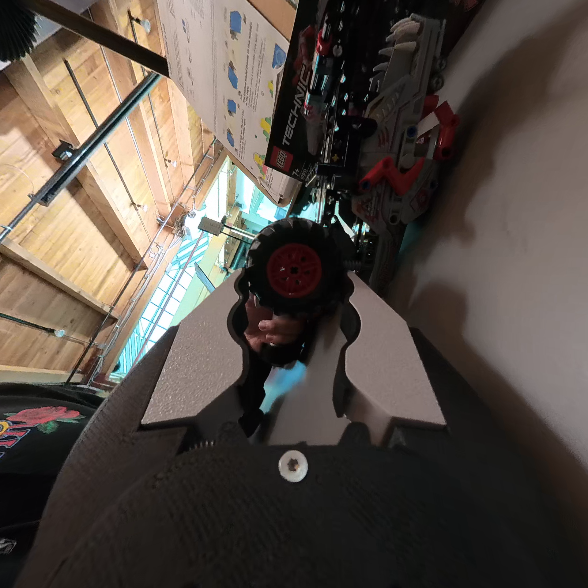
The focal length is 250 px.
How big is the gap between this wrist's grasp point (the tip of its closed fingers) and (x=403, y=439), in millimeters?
109

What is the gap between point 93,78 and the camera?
293.1 cm

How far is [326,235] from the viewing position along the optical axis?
0.12 meters

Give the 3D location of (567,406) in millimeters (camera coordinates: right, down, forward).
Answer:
(73, 30, 66)

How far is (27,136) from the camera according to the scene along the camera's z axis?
2480mm

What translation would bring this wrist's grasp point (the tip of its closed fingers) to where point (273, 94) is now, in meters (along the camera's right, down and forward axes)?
(-0.036, -0.326, 0.269)

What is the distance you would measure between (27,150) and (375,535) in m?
3.98

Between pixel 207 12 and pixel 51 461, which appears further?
pixel 207 12

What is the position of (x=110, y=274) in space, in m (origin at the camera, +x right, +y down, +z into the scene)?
(-3.485, -0.364, 4.690)

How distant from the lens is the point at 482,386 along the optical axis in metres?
0.09

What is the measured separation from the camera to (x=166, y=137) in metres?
4.87

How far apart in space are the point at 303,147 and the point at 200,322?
315 mm

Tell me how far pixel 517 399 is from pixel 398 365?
0.04m

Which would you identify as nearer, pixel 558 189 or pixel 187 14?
pixel 558 189

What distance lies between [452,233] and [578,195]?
52mm

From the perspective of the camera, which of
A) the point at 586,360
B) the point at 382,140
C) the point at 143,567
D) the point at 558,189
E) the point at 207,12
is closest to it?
the point at 143,567

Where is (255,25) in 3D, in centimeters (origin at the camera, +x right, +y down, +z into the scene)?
(-5.7, -39.8, 36.6)

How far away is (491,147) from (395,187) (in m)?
0.05

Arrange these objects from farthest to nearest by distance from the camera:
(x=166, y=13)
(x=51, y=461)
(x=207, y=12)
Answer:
(x=166, y=13) → (x=207, y=12) → (x=51, y=461)

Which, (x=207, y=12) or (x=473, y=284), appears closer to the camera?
(x=473, y=284)

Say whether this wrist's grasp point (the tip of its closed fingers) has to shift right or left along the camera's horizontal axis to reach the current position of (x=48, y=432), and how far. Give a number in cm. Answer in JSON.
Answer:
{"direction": "left", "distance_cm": 24.8}

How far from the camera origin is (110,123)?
2.86m

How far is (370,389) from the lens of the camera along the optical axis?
6.9 cm

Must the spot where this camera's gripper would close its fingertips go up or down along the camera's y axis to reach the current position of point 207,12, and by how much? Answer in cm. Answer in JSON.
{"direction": "up", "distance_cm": 45.4}

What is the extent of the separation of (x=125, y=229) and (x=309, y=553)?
201.85 inches

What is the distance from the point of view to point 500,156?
4.71 inches

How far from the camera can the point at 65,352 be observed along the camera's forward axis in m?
4.24
